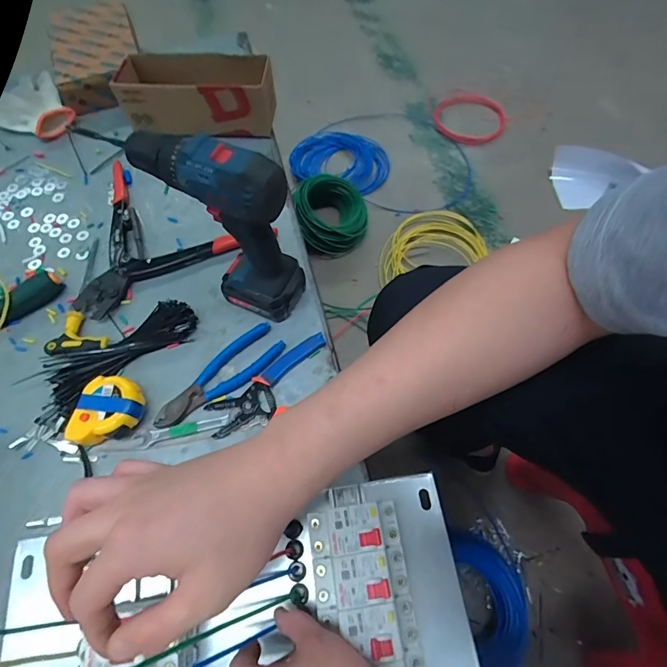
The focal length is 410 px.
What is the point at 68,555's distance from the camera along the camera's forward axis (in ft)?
0.796

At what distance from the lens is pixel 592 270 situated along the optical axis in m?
0.285

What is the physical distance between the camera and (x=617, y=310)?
11.04 inches

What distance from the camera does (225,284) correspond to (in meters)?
0.510

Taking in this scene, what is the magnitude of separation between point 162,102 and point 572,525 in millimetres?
1031

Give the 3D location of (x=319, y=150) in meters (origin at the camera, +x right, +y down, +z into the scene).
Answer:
(-0.047, -0.617, 1.390)

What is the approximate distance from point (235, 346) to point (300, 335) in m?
0.079

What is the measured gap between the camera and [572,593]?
0.759 metres

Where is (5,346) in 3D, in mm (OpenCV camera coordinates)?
(-413, 16, 520)

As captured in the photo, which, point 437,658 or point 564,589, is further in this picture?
point 564,589

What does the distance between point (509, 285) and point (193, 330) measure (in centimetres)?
37.1

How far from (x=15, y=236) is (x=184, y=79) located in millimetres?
363

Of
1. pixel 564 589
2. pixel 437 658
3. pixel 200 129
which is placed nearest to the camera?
pixel 437 658

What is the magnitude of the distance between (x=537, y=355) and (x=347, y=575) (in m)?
0.222

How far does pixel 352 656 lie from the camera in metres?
0.285

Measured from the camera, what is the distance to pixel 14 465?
0.454 m

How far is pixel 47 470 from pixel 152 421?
0.391 feet

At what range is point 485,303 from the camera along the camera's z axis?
0.996 ft

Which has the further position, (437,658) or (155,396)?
(155,396)

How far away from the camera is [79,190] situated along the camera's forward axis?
2.093ft

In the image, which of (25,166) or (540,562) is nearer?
(25,166)

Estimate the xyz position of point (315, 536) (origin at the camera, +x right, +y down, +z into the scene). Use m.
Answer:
(-0.016, 0.176, 0.356)

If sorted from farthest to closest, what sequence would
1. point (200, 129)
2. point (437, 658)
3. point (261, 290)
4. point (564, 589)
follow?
point (564, 589)
point (200, 129)
point (261, 290)
point (437, 658)
